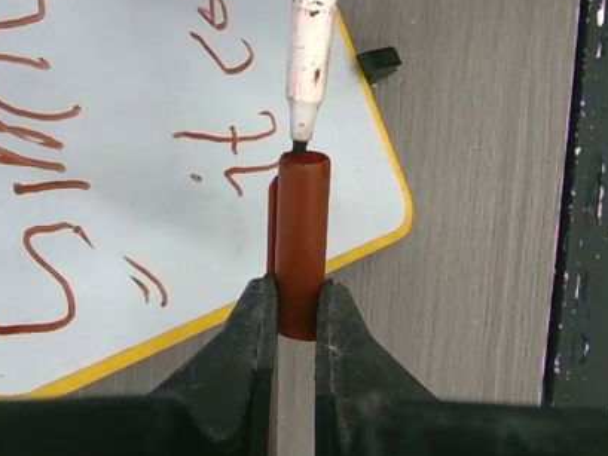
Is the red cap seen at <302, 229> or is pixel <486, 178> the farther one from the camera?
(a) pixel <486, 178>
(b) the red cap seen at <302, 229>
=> a
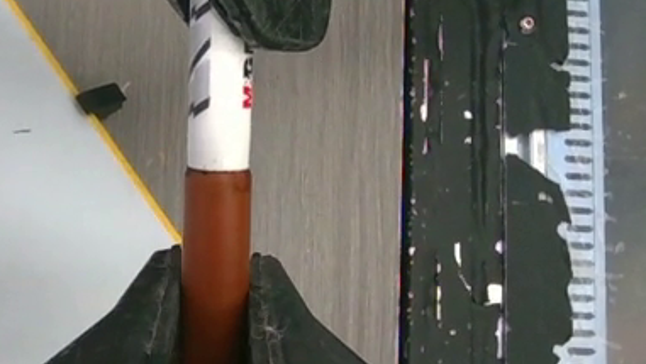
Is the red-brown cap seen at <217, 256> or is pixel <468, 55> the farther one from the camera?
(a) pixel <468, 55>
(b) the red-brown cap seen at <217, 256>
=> a
